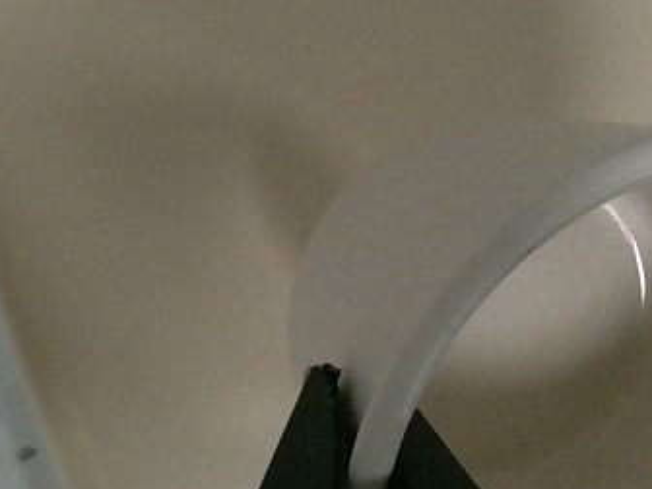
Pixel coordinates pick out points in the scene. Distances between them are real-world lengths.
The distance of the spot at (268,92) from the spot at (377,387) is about 15.3 cm.
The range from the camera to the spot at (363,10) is 22.3 cm.
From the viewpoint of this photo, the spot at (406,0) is 22.4 cm away.
